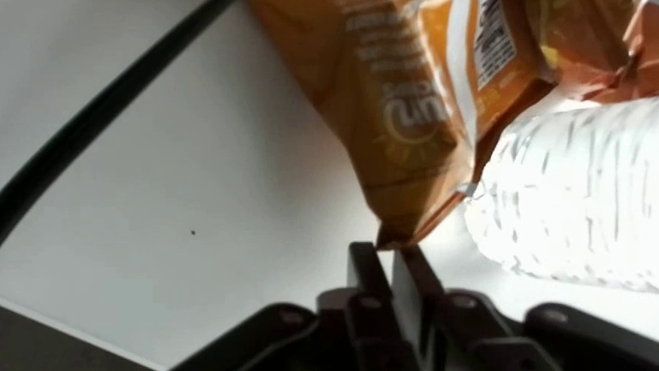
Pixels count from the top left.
Q1. I'd like the distance from the camera to the point at <463, 8>. Answer in a sentence.
A1. I'd say 15.8 centimetres.

Q2. What is the distance between the camera and the point at <557, 5>? Tell me briefly.
A2. Maybe 19.0 centimetres.

Q3. Tell me the distance between the camera and the point at <469, 42>. Tell me briefly.
A3. About 16.5 centimetres from the camera.

Q4. Can you tell how far the point at <608, 256> is from the camera? Tell me briefly.
A4. Around 18.5 centimetres.

Q5. Does the point at <487, 33> appear closer to the camera than the point at <522, 294> in this picture?
A5. yes

Q6. What depth would a depth sensor at the camera report for the point at <472, 271>? Tell me briefly.
A6. Close to 23.1 centimetres.

